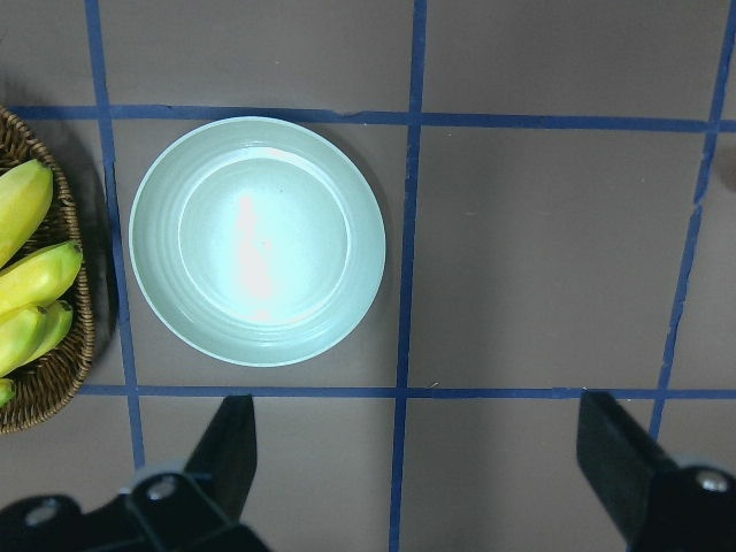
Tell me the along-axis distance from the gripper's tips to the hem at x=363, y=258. I can't see the hem here.
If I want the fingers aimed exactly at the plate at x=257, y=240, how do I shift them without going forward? 4.5 inches left and 0.3 inches up in the gripper's own frame.
